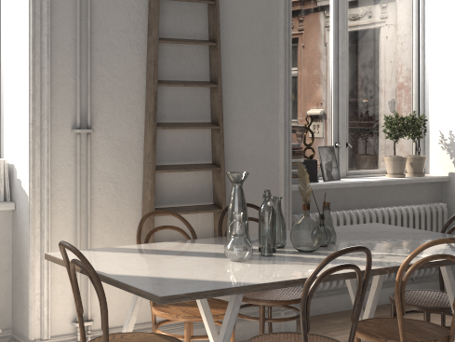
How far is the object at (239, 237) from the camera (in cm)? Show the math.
Edge pixels: (235, 213), (245, 260)
Physical size ~ 21.9 cm
Size in pixels = sqrt((245 - 235)**2 + (260 - 213)**2) = 48 px
Focal length ~ 830 px
Distance from the camera = focal length * physical size / size in pixels = 830 * 21.9 / 48 = 378.7 cm
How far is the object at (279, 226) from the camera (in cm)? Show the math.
Edge pixels: (278, 196), (281, 248)
Physical size ~ 26.3 cm
Size in pixels = sqrt((281 - 278)**2 + (248 - 196)**2) = 52 px
Distance from the camera = focal length * physical size / size in pixels = 830 * 26.3 / 52 = 419.8 cm
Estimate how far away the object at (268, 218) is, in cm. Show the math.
Edge pixels: (267, 189), (267, 255)
Physical size ~ 32.3 cm
Size in pixels = 255 - 189 = 66 px
Distance from the camera = focal length * physical size / size in pixels = 830 * 32.3 / 66 = 406.2 cm
